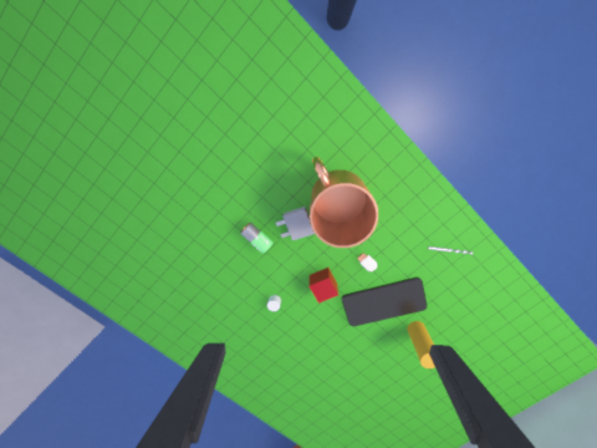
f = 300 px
The camera is separated from the mug @ (341,208) by 48.8cm.
Measured in 3D, the distance from the cube @ (323,285) to the phone @ (384,301) is 12.5cm.
The camera is separated from the cube @ (323,285) by 50.2cm.
Seen from the camera, of the plug @ (296,223) and the point at (127,368) the further one is the point at (127,368).
Straight-line distance, the cap @ (274,303) to the point at (384,410): 36.0cm.
Out of the point at (128,423) and the phone @ (384,301), the one further from the camera is the point at (128,423).
In the real scene, the battery @ (256,238) and the plug @ (296,223) are separated by 6.9cm, point to point.
The cap @ (274,303) has a depth from the camera of 54.2cm.
